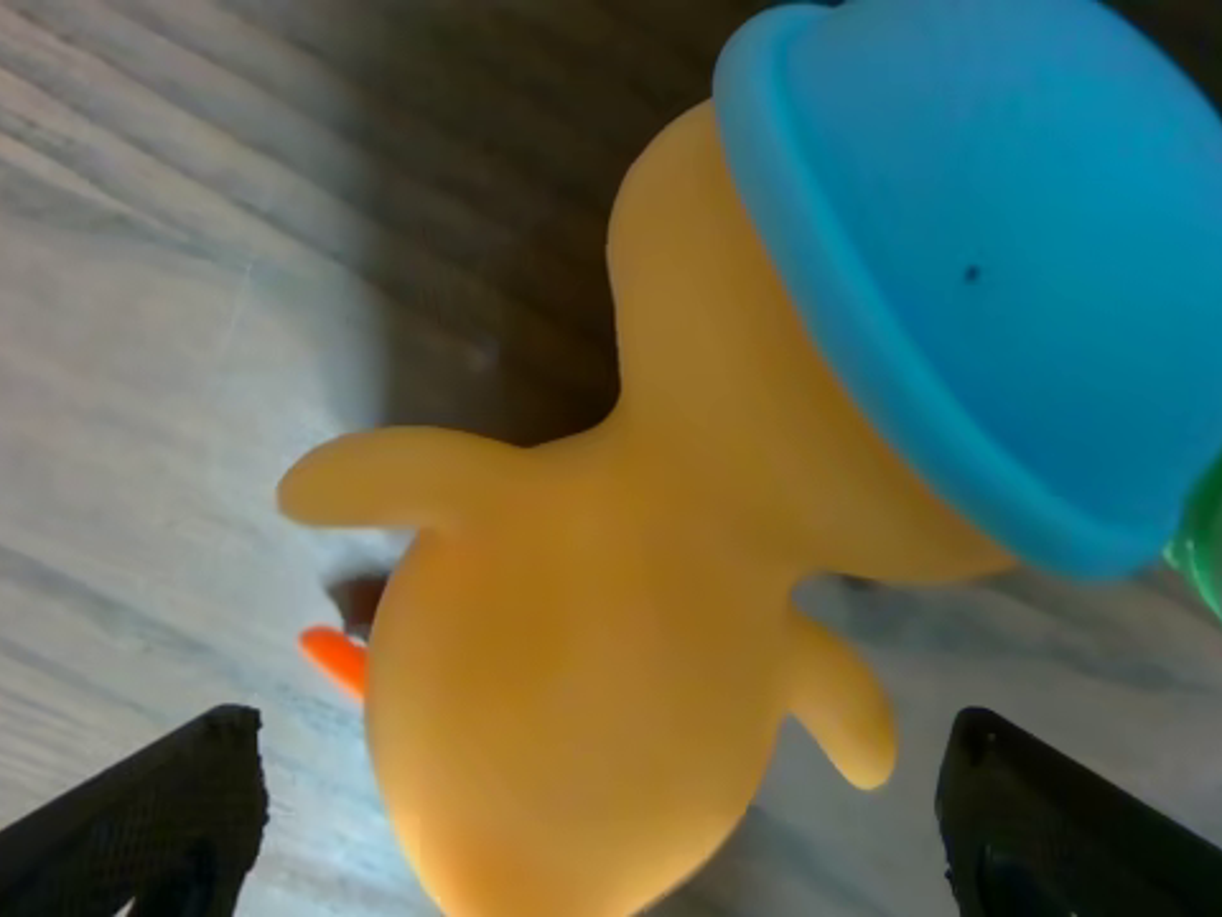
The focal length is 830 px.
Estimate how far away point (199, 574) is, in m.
0.129
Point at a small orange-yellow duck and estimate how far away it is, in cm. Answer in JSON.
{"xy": [943, 245], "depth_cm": 5.2}
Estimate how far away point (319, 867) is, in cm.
15.9
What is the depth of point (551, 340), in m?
0.106
